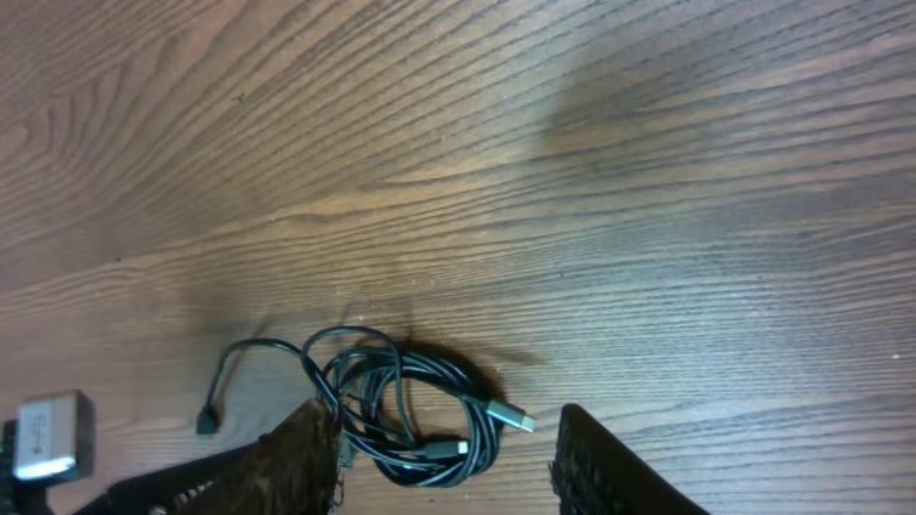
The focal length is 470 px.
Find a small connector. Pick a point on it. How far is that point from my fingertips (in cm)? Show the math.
Where the fingertips would meet: pixel (453, 425), depth ~ 9.5 cm
Small connector: pixel (504, 412), depth ~ 29.5 cm
Ahead = object depth - fingertip depth = 29.5 - 9.5 = 20.0 cm
Right of the fingertips ~ 3.2 cm
Down from the fingertips ~ 6.6 cm
Total distance = sqrt(ahead**2 + right**2 + down**2) = sqrt(20.0**2 + 3.2**2 + 6.6**2) = 21.3 cm
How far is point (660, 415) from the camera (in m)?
0.268
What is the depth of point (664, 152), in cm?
21.3
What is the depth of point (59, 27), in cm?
30.6
